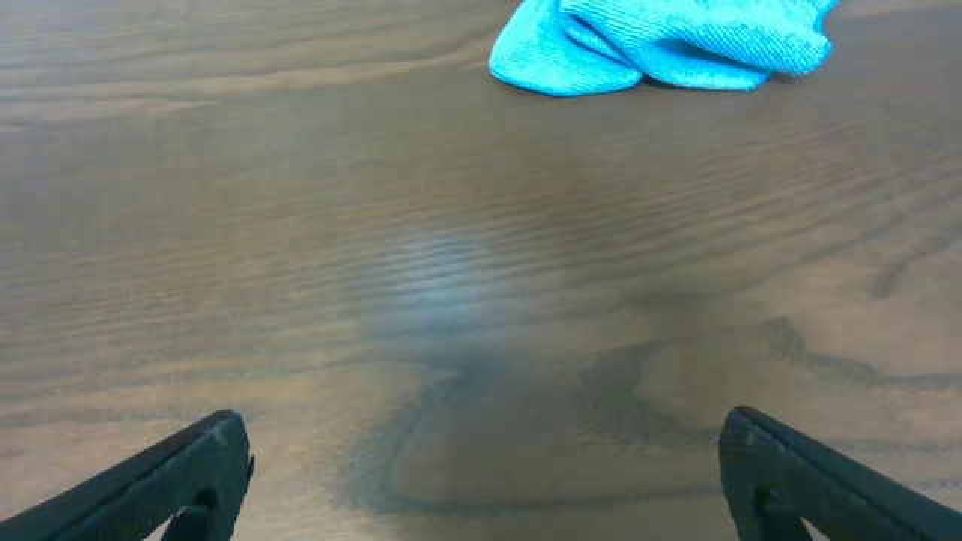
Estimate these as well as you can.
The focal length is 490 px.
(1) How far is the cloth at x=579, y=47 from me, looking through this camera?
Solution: roughly 25.3 centimetres
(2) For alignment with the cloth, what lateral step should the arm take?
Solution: 5.2 centimetres to the right
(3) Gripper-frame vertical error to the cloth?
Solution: 7.1 centimetres up
